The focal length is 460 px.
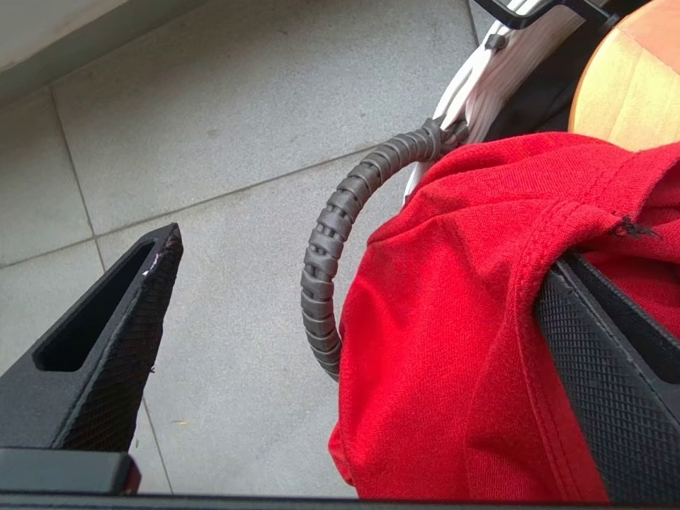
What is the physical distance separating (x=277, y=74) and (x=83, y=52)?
0.921 ft

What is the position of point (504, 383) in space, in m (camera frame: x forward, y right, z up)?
(0.117, 0.041, -0.032)

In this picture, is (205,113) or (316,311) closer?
(316,311)

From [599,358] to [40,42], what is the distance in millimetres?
692

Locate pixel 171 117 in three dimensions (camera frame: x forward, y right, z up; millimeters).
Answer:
(626, -236, 191)

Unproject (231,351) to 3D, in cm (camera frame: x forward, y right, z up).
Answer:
(66.1, -16.1, -14.1)

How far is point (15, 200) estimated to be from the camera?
2.410 ft

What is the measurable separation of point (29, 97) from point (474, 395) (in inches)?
32.13

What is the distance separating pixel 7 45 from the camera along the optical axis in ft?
1.76

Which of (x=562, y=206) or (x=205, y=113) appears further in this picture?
(x=205, y=113)

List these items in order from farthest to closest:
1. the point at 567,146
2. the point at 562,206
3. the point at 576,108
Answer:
the point at 576,108 > the point at 567,146 > the point at 562,206

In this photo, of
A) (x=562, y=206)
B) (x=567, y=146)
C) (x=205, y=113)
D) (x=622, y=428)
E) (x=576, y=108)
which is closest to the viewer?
(x=622, y=428)

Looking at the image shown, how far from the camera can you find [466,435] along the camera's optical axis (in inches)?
4.94

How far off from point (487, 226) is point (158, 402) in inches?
28.34

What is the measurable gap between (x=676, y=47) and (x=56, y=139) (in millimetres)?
769

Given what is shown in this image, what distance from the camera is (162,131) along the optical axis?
0.63 meters

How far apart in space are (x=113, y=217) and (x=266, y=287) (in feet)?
0.90

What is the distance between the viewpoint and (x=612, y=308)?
3.93 inches

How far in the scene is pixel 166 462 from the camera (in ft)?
2.42

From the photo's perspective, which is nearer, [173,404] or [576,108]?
[576,108]

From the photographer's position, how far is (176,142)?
0.63 meters

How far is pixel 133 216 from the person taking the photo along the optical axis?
674mm

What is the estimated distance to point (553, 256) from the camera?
4.44 inches
